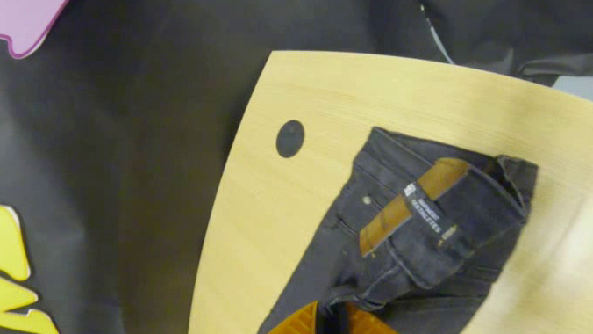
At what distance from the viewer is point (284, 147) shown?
1.239 ft

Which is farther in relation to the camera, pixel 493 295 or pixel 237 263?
pixel 237 263

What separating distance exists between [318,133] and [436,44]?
0.647m

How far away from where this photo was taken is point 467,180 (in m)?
0.159

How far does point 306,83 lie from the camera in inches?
14.55

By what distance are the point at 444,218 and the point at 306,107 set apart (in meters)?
0.252

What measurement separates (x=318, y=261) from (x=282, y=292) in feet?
0.278

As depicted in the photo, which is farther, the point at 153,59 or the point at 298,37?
the point at 298,37

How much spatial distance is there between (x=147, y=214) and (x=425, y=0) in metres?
0.808

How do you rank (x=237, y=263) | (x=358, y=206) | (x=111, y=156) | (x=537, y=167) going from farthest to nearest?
(x=237, y=263), (x=111, y=156), (x=358, y=206), (x=537, y=167)

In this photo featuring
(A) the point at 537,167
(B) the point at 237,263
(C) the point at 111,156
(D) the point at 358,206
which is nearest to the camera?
(A) the point at 537,167

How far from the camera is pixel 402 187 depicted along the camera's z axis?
0.239 metres

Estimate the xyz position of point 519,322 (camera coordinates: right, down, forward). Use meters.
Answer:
(0.181, 0.143, 0.141)

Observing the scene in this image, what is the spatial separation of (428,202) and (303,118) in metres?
0.230

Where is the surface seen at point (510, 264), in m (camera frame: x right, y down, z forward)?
(0.171, 0.087, 0.164)

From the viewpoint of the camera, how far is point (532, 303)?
13.8 cm

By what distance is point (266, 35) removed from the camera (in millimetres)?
416

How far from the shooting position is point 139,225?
39.7 cm

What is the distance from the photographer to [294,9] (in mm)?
408

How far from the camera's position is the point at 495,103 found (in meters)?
0.197

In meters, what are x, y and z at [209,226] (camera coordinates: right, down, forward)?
(-0.164, 0.121, 0.492)

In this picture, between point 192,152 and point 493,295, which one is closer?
point 493,295

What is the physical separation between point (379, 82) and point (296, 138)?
13.5 centimetres
